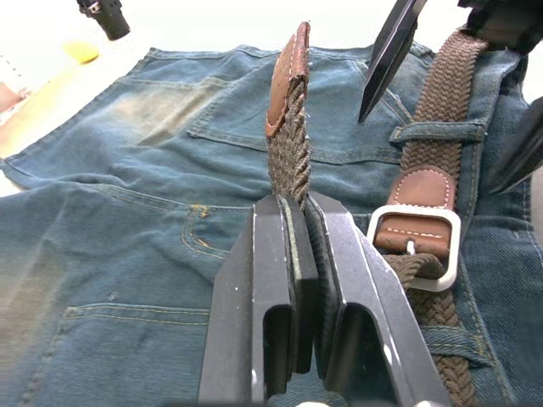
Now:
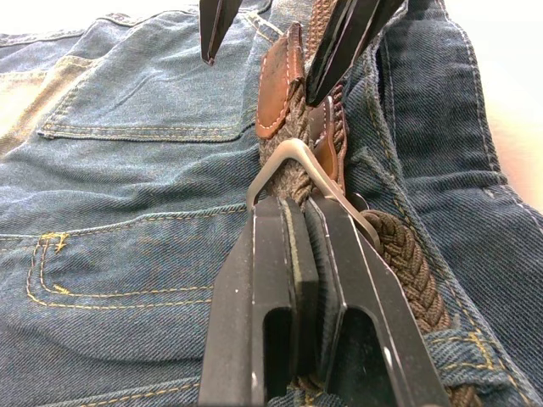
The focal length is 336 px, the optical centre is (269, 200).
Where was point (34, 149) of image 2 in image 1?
[183, 143]
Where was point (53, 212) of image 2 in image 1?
[198, 190]
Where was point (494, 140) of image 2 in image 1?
[532, 200]
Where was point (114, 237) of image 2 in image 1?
[241, 216]
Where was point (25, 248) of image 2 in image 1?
[180, 211]
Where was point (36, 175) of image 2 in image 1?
[182, 161]
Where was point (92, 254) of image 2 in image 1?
[225, 224]
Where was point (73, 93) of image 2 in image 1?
[213, 106]
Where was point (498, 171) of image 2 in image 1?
[529, 221]
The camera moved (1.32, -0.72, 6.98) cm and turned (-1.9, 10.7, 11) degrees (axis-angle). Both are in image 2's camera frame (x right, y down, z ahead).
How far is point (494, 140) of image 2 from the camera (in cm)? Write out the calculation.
In image 1: (532, 200)
Lens distortion: too large to triangulate
Depth by eye ≈ 14.7 cm
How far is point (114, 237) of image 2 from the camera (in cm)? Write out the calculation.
In image 1: (241, 216)
Lens distortion: small
With the camera's turn undone = (241, 216) rotated by (1.9, -10.7, -11) degrees = (179, 217)
Shift in x = 179 - 114 = 65 px
Pixels from centre = 179 - 269 = -90 px
Depth = (focal length * move right - pixels from centre * move ahead) / shift = (336 * 1.32 - (-90) * 6.98) / 65 = (443.52 - (-628.2)) / 65 = 1071.72 / 65 = 16.5 cm
